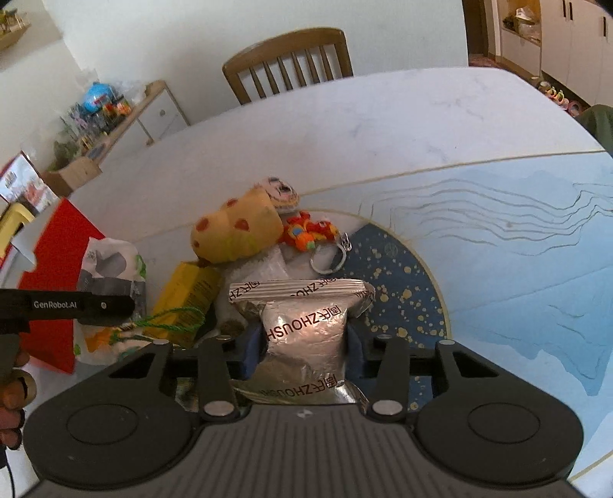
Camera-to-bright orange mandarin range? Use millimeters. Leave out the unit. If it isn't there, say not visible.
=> not visible
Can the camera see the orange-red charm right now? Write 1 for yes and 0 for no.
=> 1
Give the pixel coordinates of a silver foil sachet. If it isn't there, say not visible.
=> 305,330
